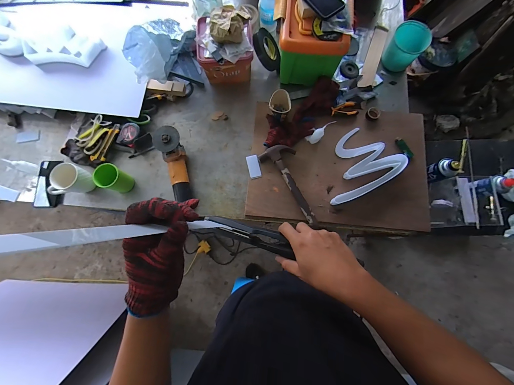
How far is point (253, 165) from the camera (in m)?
0.755
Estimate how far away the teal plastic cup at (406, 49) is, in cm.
79.9
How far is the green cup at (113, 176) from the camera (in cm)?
72.4
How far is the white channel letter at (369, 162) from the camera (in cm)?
72.8
